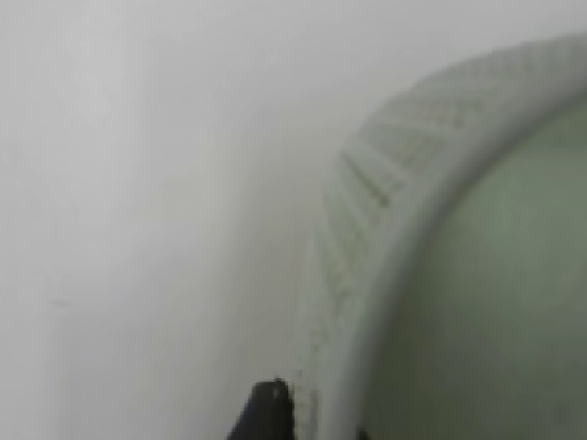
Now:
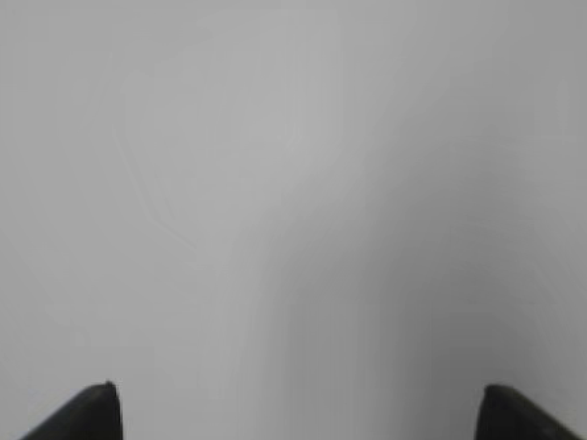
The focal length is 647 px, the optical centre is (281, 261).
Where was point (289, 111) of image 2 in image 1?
out of view
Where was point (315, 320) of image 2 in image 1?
out of view
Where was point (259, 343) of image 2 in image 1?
out of view
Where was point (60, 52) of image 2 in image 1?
out of view
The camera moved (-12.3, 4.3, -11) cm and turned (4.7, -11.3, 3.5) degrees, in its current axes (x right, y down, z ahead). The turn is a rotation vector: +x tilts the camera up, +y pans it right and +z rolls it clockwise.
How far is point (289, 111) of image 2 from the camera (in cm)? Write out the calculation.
Match in image 1: out of view, so can't triangulate
Depth ≈ 29.7 cm
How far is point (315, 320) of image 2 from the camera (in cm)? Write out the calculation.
Match in image 1: out of view, so can't triangulate
Depth ≈ 31.4 cm
